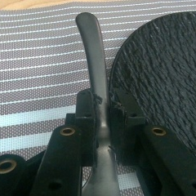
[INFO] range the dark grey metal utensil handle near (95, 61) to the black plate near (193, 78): 12.2 centimeters
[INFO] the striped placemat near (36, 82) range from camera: 17.8 centimeters
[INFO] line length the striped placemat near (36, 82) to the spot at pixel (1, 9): 14.8 centimeters
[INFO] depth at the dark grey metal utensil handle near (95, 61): 11.1 centimeters
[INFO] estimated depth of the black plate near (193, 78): 18.4 centimeters
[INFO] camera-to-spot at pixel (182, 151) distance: 6.3 centimeters
